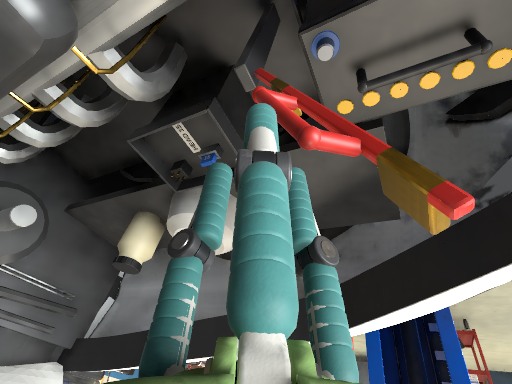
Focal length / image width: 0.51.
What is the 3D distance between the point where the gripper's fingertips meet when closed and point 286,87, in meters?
0.12

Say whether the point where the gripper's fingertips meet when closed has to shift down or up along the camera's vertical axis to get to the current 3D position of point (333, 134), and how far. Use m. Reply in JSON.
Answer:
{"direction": "up", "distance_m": 0.018}

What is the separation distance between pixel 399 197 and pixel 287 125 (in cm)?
6.6

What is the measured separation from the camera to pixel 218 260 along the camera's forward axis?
0.97 m

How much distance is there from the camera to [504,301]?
255.5 centimetres

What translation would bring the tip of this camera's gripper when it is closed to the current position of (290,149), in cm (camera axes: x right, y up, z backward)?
(6.2, 6.8, -36.2)

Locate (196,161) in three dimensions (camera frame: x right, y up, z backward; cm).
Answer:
(-11.5, 5.9, -51.8)

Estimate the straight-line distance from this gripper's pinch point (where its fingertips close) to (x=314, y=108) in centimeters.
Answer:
7.9

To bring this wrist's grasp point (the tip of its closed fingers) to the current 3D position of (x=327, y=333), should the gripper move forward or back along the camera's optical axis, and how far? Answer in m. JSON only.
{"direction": "back", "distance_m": 0.043}

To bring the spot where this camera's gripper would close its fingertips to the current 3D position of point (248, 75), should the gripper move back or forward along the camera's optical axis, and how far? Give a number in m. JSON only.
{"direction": "forward", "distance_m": 0.160}

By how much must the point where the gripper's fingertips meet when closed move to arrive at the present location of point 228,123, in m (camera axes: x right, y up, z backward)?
(-0.045, 0.101, -0.303)

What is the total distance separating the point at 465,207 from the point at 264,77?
8.48 inches

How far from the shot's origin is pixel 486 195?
53.6 cm

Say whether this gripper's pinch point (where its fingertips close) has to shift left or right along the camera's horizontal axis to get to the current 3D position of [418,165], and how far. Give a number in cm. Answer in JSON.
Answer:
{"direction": "right", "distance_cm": 6.7}

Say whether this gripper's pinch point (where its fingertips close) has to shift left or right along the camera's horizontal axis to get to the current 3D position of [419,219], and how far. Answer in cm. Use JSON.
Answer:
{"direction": "right", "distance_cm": 7.4}

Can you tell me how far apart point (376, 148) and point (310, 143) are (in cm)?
3.3

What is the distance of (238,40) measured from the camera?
489 millimetres

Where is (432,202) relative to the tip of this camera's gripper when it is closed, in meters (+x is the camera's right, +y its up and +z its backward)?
(0.067, -0.014, 0.027)

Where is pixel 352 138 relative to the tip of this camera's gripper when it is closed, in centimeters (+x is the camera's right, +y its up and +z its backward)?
(4.8, 1.7, -0.6)

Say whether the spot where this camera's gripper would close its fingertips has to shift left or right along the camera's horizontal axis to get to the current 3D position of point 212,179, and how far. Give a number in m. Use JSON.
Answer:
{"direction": "left", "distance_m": 0.022}
